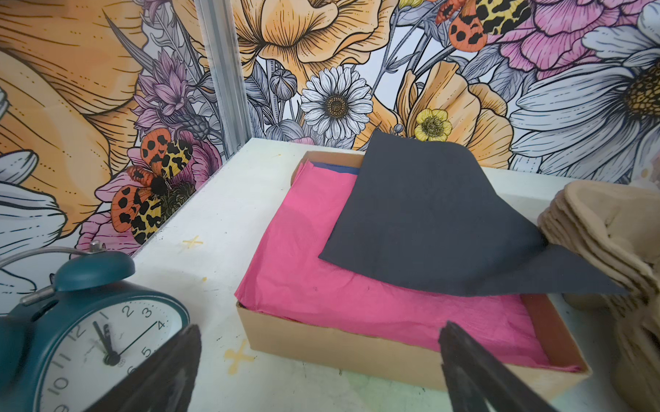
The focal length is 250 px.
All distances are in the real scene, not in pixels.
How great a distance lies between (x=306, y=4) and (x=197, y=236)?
34.4 cm

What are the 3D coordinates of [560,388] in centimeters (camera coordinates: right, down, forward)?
(13.0, 9.6, 14.7)

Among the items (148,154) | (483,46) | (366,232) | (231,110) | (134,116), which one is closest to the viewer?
(366,232)

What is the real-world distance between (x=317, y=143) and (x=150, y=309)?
0.38m

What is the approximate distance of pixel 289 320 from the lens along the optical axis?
0.516ft

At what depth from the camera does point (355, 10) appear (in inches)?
13.77

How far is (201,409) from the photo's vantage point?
167 mm

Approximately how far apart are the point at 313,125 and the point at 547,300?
15.75 inches

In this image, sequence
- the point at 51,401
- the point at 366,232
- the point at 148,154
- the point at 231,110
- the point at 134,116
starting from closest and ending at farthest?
the point at 51,401 < the point at 366,232 < the point at 134,116 < the point at 148,154 < the point at 231,110

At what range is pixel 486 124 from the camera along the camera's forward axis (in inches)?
15.80

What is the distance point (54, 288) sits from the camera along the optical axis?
0.431 feet

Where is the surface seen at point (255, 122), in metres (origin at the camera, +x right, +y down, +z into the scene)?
(-0.151, -0.158, 0.488)

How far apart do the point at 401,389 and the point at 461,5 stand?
414mm

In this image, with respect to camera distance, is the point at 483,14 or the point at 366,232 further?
the point at 483,14

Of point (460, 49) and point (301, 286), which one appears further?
point (460, 49)

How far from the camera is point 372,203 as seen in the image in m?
0.26

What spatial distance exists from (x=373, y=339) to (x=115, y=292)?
15.5 cm

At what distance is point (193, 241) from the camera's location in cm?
27.1

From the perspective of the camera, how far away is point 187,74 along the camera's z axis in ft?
1.16

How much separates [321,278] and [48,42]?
0.987 feet

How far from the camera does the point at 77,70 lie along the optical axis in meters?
0.22

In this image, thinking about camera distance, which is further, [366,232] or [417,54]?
[417,54]

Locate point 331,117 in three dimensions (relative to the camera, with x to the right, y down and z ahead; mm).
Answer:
(2, -153, 451)
